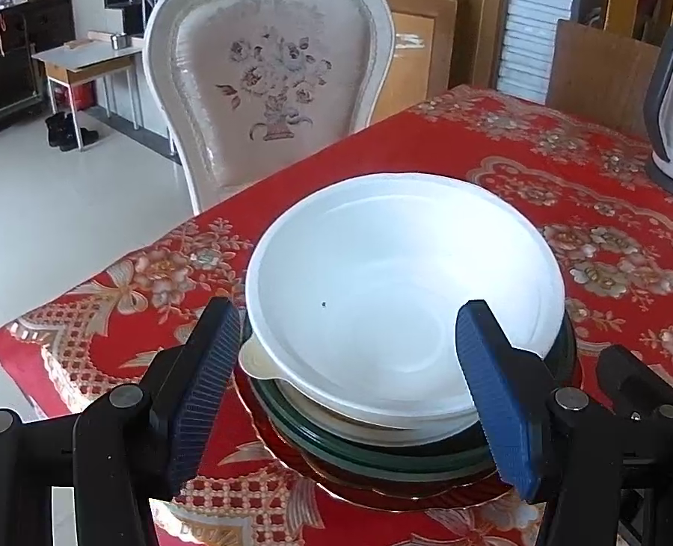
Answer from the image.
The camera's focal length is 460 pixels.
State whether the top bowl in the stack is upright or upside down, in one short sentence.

The top bowl is upright.

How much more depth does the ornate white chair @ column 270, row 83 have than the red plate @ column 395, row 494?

From the camera, the ornate white chair @ column 270, row 83 is more distant than the red plate @ column 395, row 494 by 24.3 inches.

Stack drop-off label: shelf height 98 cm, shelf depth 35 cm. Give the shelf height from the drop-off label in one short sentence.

The shelf height is 98 cm.

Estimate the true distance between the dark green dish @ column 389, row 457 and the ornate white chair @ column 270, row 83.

Straight-line distance, the dark green dish @ column 389, row 457 to the ornate white chair @ column 270, row 83: 30.2 inches.

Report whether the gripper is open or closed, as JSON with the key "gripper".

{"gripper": "open"}

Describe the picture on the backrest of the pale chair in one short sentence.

The backrest shows a bouquet of flowers in a vase.

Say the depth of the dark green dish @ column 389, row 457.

The dark green dish @ column 389, row 457 sits 7.0 inches from the camera.

